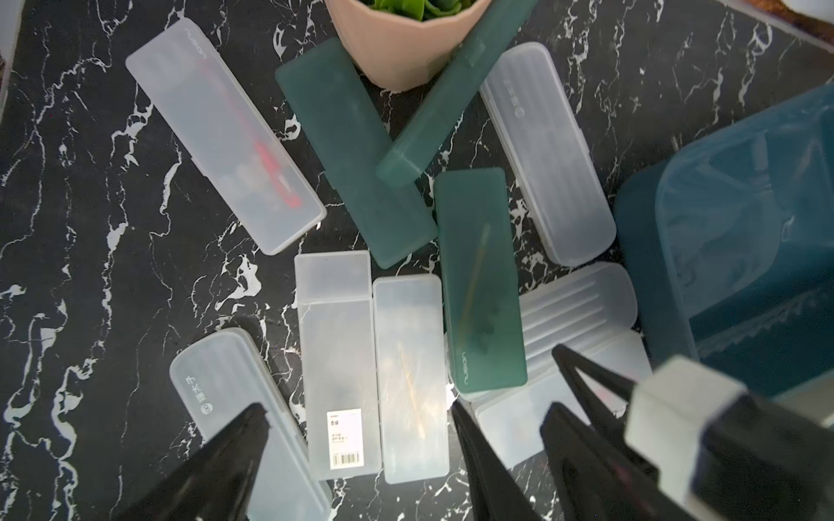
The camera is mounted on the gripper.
Where along the depth axis is the green case seen at x=482, y=310, counting from the camera? No need to be exact.
Depth: 25 centimeters.
Width across the green case seen at x=482, y=310, please. No need to be exact.
Just about 7 centimeters.
